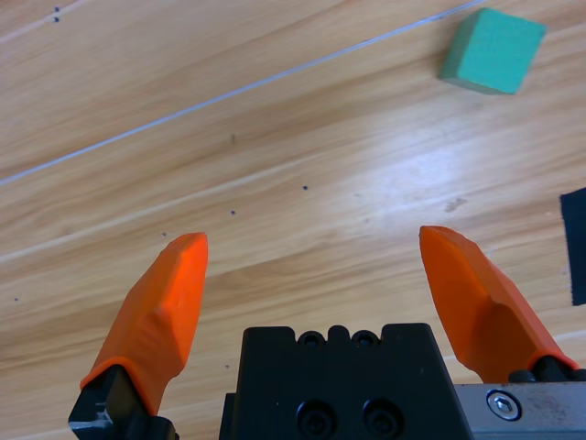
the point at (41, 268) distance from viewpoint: 35.8 centimetres
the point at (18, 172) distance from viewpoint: 32.6 centimetres
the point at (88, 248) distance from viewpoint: 34.4 centimetres
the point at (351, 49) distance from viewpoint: 26.2 centimetres
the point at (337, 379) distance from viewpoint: 6.9 centimetres
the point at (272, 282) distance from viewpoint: 33.3 centimetres
